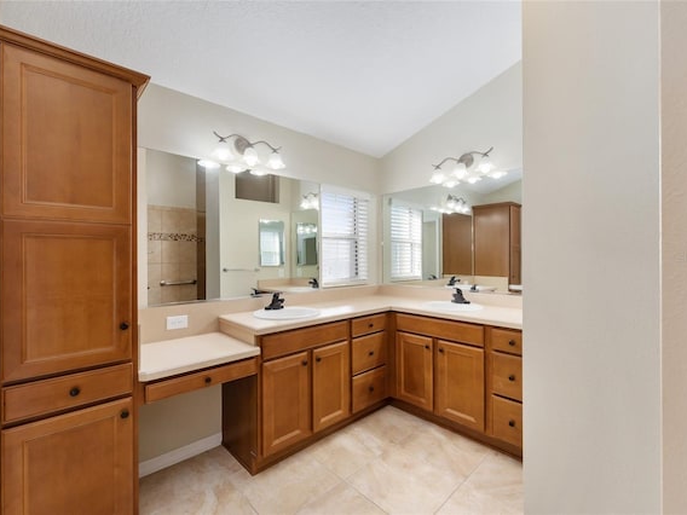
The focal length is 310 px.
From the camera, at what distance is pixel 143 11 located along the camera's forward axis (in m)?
1.45

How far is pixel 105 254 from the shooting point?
52.0 inches

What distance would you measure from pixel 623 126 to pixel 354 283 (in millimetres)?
2683

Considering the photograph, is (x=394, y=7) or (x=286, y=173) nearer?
(x=394, y=7)

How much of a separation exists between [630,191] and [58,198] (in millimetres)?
1817

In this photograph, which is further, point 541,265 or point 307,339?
point 307,339

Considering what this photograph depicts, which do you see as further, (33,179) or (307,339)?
(307,339)

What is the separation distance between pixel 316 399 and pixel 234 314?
84 centimetres

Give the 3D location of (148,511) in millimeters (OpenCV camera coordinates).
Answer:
(-1011, 1315, 1569)

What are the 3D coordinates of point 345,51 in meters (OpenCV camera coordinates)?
(0.01, -1.29, 1.94)

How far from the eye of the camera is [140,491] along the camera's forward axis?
5.61 feet

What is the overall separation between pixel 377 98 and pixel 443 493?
269cm

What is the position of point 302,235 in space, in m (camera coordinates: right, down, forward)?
(-0.37, -0.20, 2.79)

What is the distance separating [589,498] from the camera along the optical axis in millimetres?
713

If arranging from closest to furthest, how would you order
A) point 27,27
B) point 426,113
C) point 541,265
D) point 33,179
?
point 541,265 → point 33,179 → point 27,27 → point 426,113

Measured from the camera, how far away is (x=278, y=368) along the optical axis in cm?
192

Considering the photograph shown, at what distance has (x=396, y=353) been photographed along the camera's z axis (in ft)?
8.63

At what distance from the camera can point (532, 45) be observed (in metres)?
0.84

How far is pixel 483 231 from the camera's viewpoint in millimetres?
2785

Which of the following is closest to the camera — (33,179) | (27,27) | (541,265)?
(541,265)

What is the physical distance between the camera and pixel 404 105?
8.60 feet

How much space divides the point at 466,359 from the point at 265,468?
149 centimetres

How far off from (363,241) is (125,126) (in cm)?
233
